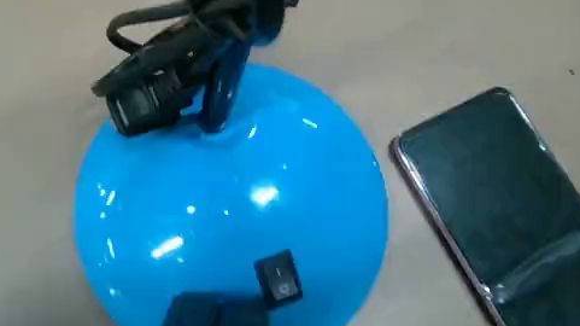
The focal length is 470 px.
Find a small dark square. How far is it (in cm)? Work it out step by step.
Location: (275, 271)
Edge pixels: (272, 256), (285, 303)
Apparent size = √((285 − 272)² + (303 − 256)²) = 49 px
Real size ≈ 1.8 cm
Depth = focal length × real size ÷ apparent size = 470 × 1.8 ÷ 49 = 17.3 cm
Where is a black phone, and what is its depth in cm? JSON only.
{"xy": [549, 274], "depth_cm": 21.7}
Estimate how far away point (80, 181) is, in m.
0.200
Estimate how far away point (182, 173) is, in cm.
20.3
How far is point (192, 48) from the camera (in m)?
0.135
